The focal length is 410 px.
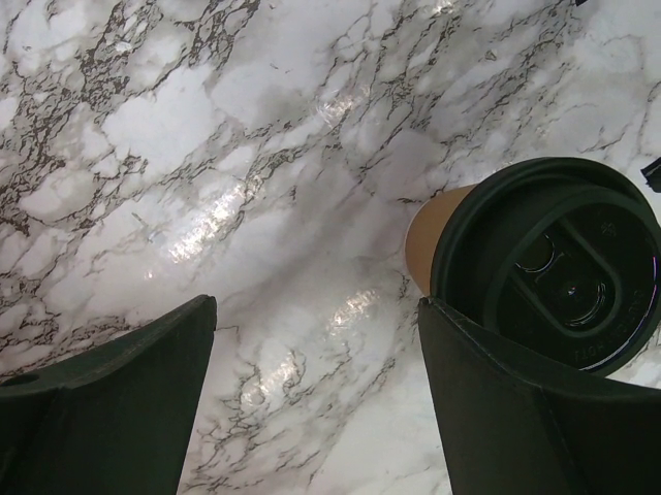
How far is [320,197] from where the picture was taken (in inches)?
8.90

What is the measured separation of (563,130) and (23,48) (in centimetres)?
29.2

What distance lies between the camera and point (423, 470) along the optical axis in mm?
263

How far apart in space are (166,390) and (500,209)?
4.61 inches

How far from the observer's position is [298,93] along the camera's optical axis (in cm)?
21.6

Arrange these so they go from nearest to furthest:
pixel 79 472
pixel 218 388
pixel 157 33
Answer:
1. pixel 79 472
2. pixel 157 33
3. pixel 218 388

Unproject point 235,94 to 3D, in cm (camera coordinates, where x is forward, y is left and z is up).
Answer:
(21.3, 5.1, 8.4)

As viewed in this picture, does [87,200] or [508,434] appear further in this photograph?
[87,200]

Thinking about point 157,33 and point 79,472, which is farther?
point 157,33

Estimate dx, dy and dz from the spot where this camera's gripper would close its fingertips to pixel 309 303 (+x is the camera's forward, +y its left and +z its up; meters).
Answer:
(0.087, 0.008, -0.011)

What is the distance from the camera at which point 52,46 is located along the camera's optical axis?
200 millimetres

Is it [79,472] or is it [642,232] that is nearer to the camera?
[79,472]

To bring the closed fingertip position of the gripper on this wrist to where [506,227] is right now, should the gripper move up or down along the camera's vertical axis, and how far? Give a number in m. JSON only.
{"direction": "up", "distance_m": 0.027}

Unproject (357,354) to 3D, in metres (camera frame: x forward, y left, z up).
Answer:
(0.244, -0.015, -0.061)

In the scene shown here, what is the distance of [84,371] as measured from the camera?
3.08 inches

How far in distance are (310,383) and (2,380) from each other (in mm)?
174

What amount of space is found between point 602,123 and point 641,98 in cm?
2.7

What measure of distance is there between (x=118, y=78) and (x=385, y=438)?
0.845ft

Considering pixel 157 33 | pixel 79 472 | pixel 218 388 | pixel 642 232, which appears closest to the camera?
pixel 79 472

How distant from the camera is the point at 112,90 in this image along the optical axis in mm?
207

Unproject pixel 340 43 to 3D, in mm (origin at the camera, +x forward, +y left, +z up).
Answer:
(213, -4, 111)

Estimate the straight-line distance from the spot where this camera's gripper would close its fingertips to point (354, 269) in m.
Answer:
0.088

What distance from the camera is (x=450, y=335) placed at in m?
0.110

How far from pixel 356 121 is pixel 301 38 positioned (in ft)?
0.168

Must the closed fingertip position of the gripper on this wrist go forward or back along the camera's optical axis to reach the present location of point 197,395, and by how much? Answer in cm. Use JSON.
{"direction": "back", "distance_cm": 1.9}

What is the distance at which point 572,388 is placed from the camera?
0.064 metres

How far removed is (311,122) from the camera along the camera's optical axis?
21.9 centimetres
